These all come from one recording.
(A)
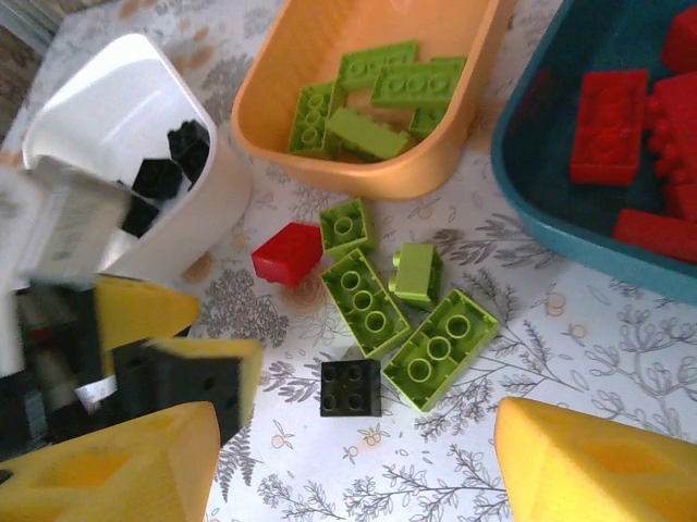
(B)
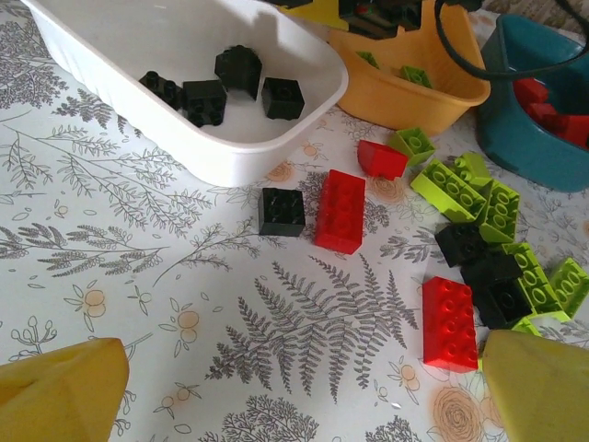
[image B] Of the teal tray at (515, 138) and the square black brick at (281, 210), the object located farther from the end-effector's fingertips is the teal tray.
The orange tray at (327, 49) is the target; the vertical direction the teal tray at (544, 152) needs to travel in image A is up.
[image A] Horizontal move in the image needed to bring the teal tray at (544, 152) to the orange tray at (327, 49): left.
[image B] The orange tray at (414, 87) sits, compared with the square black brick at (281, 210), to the right in the photo.
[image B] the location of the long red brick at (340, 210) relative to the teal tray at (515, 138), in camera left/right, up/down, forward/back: 19.1cm left, 7.6cm down and 8.5cm back
